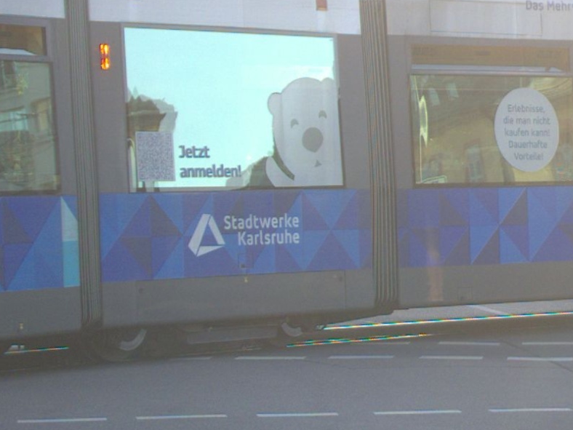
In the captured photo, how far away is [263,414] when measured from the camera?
49.4ft

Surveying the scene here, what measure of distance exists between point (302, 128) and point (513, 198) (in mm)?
2341

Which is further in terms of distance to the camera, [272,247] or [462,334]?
[462,334]

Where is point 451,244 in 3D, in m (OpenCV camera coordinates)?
(1.37, 0.24, 20.71)

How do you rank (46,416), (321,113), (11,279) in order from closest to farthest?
(46,416), (11,279), (321,113)

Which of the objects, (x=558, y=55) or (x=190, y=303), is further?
(x=558, y=55)

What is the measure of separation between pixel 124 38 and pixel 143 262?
362 cm

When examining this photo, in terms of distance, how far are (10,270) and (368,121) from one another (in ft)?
13.5

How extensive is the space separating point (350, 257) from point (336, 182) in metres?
0.62

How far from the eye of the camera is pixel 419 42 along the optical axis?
2056 centimetres

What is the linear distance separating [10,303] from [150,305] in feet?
4.75

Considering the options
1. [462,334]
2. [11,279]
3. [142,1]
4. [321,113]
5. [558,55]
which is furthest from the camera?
[558,55]

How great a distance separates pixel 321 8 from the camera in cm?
1997

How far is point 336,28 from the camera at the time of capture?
20.0 metres

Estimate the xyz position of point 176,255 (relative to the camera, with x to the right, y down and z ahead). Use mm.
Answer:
(-823, 297, 18684)

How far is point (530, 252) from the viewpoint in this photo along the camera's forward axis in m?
21.2

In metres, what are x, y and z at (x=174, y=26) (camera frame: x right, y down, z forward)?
(-0.83, -1.40, 18.73)

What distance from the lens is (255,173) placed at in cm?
1947

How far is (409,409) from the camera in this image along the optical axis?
610 inches

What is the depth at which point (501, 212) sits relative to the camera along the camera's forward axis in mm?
20992

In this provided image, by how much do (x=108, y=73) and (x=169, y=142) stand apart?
2.35ft

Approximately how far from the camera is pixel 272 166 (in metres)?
19.5

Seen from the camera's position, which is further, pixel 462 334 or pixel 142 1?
pixel 462 334
